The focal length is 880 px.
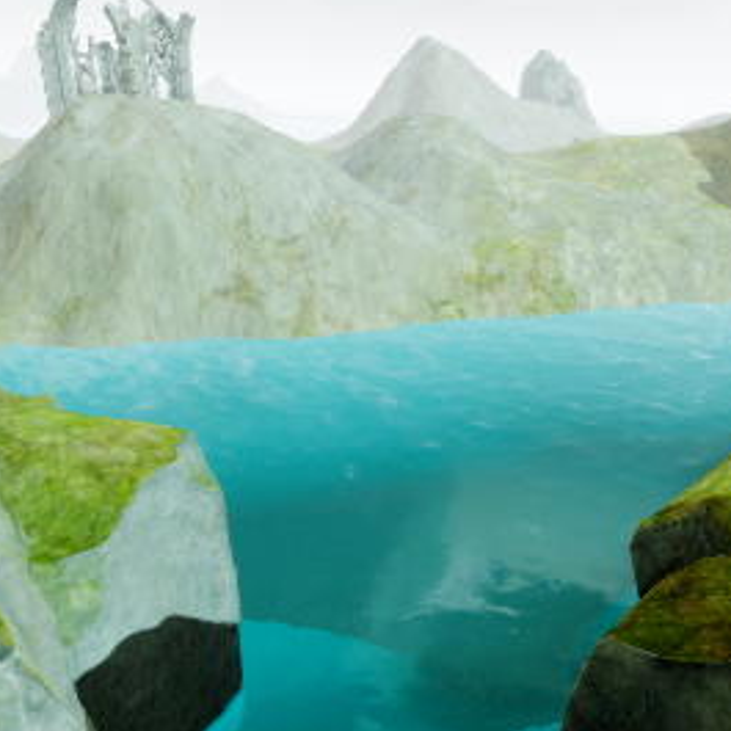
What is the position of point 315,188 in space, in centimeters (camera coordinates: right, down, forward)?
(-181, -738, 3976)

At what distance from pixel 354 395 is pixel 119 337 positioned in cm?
910

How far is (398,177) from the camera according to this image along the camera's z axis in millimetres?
46796

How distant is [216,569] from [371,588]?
17.2m

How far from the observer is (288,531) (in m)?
31.2

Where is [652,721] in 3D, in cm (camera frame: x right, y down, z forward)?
(255, 317, 728)

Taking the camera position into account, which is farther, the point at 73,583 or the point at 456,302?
the point at 456,302

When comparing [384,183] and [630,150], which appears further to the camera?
[630,150]

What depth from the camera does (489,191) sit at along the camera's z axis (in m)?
45.4

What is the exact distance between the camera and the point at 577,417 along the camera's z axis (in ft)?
122

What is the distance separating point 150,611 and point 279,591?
18315 millimetres

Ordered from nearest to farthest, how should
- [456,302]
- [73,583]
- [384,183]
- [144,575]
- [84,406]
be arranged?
[73,583], [144,575], [84,406], [456,302], [384,183]

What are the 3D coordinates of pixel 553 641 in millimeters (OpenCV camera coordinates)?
(5256, 7699, 23466)

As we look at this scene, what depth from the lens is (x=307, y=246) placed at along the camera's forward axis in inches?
1533

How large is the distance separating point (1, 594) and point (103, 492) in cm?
457

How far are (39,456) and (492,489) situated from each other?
22975 mm

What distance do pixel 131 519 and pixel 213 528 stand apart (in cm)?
179

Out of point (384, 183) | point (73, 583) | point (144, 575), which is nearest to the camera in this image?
point (73, 583)

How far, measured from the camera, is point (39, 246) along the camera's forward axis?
37.7 meters

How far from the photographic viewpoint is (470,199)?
45107mm

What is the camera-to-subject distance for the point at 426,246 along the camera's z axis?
40.5 m

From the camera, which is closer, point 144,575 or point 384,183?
point 144,575

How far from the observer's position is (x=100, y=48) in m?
69.0
